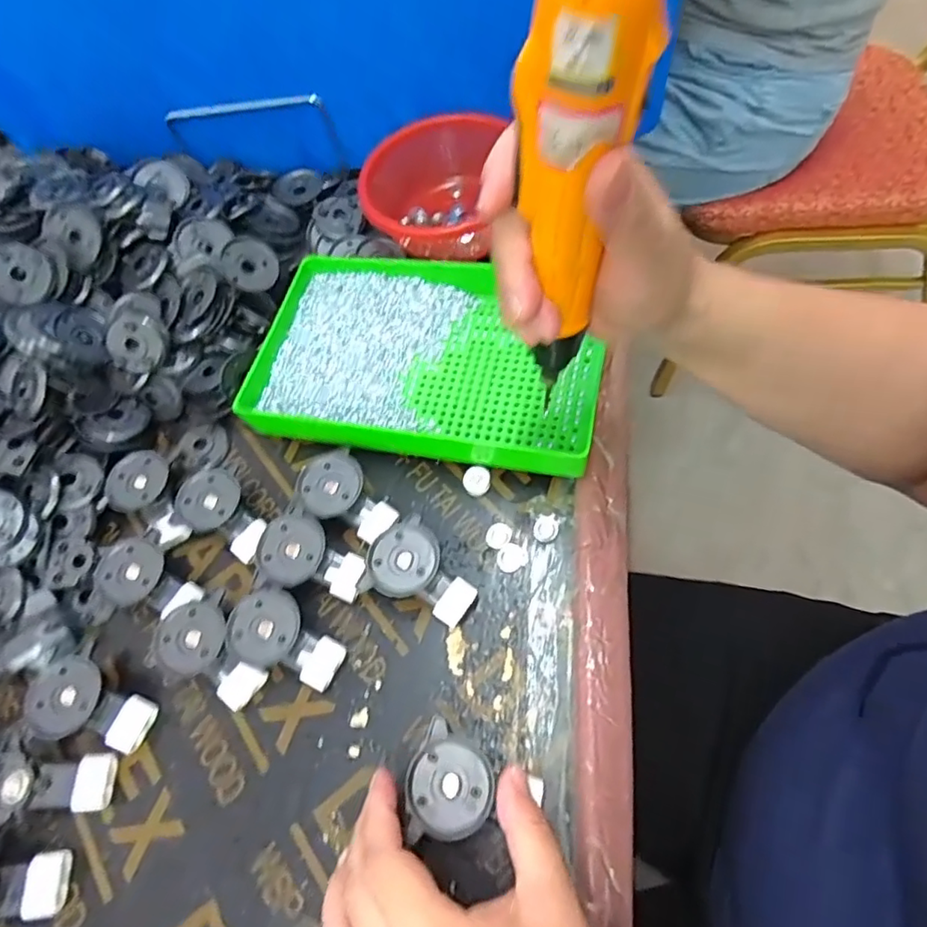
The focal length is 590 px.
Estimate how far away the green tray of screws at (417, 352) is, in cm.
42.3
